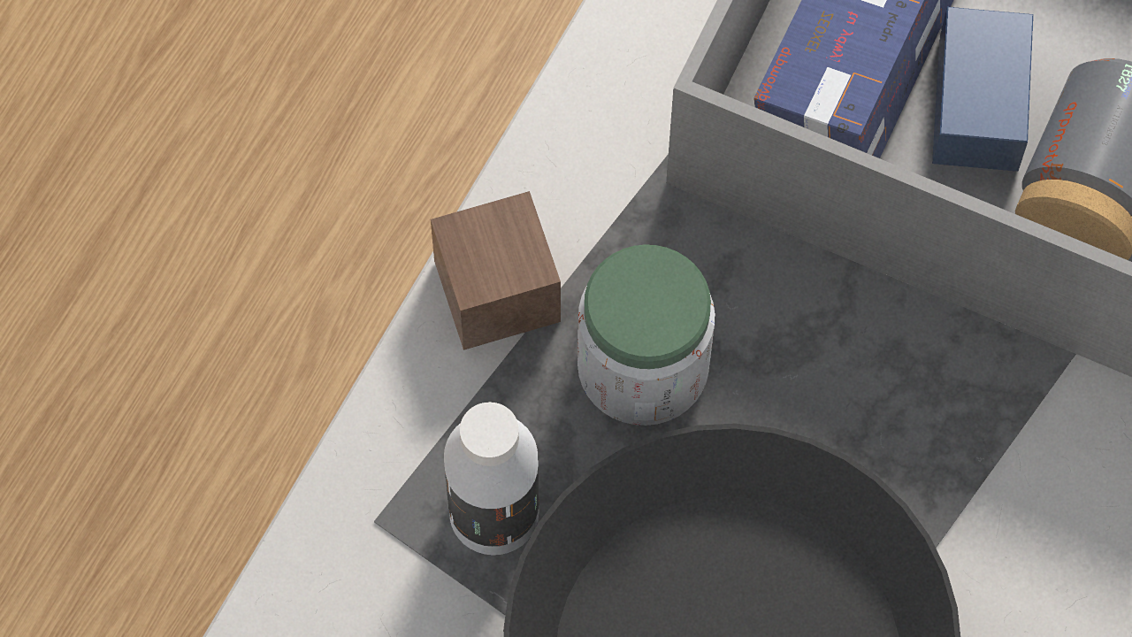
Looking at this photo, what's the depth of the block located at column 496, row 270? Answer: Around 1.67 m.
What distance is the jar located at column 1086, row 160 from the camera at? Answer: Around 1.67 m.
distance from camera to the spot at column 98, row 238? Answer: Around 2.64 m.
